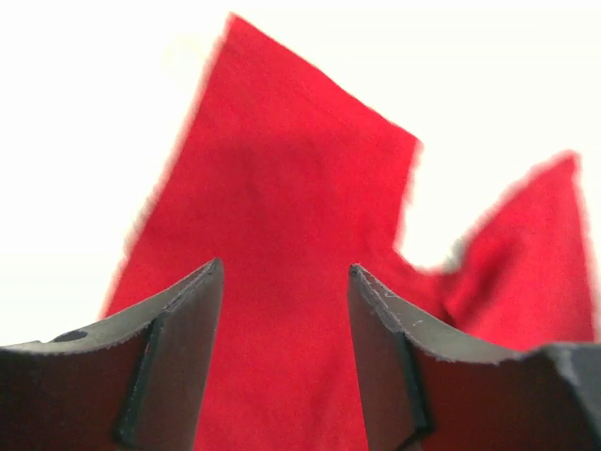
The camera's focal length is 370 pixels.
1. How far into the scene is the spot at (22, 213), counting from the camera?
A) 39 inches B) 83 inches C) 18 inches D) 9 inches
D
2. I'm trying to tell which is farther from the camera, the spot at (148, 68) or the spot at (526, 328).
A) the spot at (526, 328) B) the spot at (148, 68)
A
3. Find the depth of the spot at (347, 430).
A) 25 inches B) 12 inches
B
